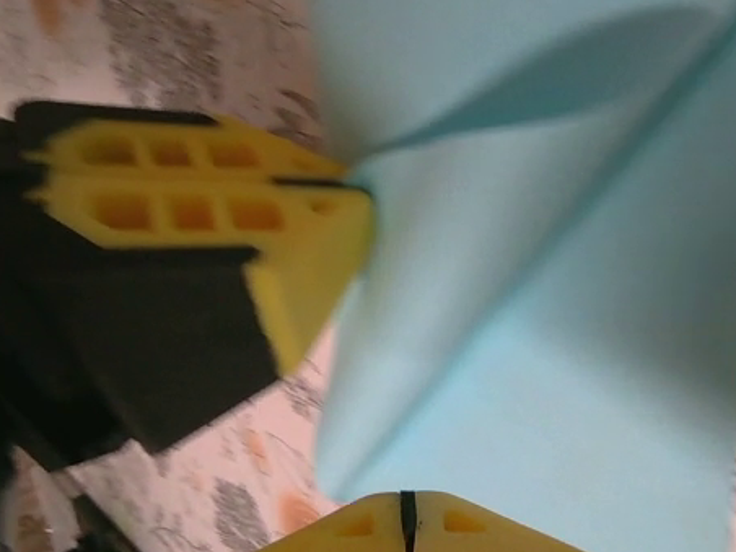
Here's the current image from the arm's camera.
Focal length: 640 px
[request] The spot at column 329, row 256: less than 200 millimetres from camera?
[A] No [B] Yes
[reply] B
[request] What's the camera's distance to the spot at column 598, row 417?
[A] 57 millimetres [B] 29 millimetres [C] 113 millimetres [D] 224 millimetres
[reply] C
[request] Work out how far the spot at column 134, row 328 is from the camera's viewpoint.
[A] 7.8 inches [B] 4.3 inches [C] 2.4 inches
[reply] B
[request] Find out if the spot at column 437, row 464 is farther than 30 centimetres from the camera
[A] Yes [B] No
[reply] B
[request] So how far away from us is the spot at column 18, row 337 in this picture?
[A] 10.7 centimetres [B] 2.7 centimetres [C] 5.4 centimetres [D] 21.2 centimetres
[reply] A
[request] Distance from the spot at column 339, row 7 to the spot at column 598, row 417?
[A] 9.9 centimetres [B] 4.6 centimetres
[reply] A
